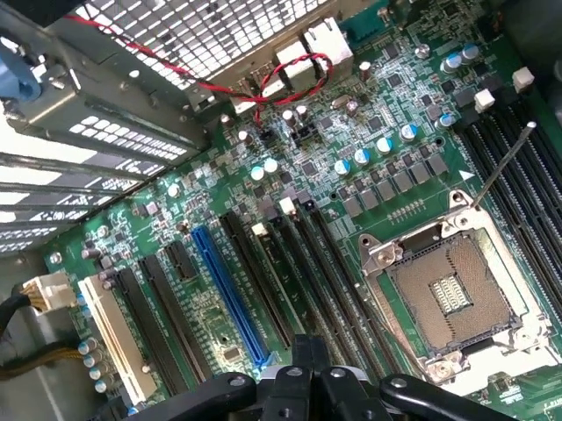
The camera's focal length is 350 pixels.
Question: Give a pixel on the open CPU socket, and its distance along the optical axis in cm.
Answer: (452,289), 19.6 cm

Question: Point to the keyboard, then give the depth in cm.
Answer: I don't see the keyboard anywhere in the frame.

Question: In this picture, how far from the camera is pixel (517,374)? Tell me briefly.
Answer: 17.8 cm, roughly.

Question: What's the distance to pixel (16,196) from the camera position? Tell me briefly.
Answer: Close to 16.1 cm.

